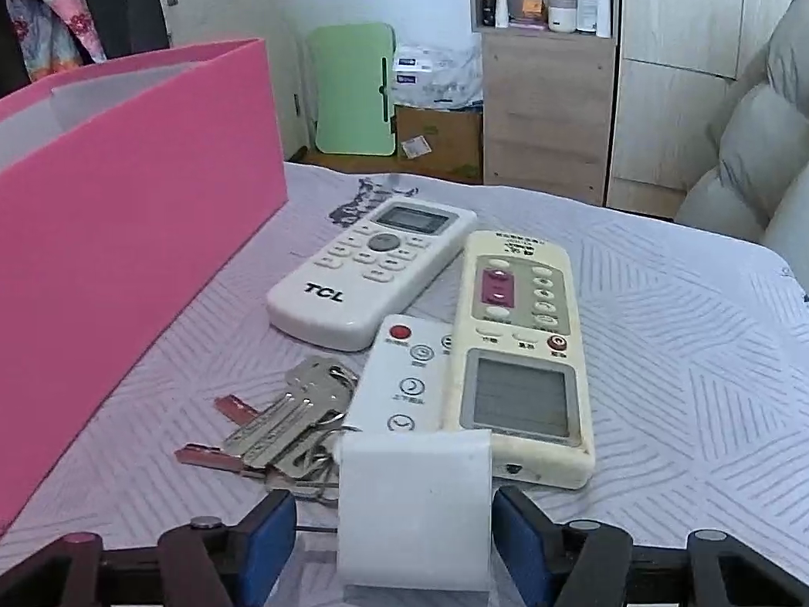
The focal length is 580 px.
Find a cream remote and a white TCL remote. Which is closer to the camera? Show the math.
Cream remote: at (520, 354), depth ≈ 20.9 cm
White TCL remote: at (374, 269), depth ≈ 26.5 cm
Compare the depths: 20.9 < 26.5
Closer to the camera: cream remote
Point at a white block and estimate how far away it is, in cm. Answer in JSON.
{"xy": [414, 517], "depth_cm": 13.0}
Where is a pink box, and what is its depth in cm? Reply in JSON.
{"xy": [38, 269], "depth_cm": 18.0}
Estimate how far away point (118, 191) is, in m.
0.213
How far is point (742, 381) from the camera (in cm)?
21.5
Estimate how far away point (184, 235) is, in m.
0.265
